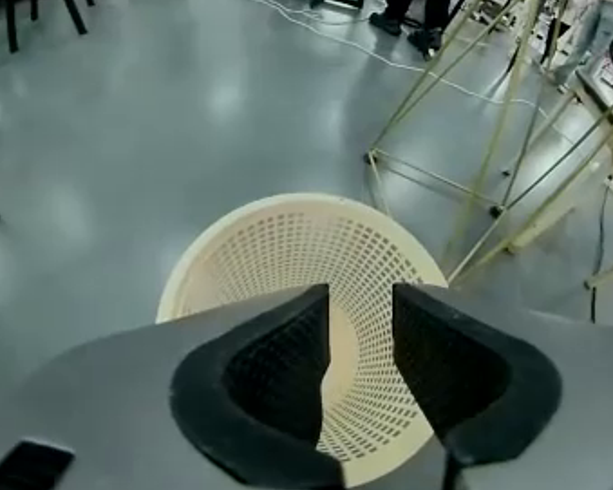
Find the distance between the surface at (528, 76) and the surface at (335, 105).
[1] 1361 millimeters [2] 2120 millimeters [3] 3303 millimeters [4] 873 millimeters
[2]
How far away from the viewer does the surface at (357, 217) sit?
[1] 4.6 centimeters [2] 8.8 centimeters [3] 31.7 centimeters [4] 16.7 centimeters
[3]
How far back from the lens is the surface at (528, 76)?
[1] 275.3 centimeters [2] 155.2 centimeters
[2]
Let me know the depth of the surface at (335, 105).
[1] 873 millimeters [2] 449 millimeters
[1]
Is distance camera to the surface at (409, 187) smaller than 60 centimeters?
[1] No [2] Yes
[1]
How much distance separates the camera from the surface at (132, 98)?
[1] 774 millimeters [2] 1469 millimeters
[1]
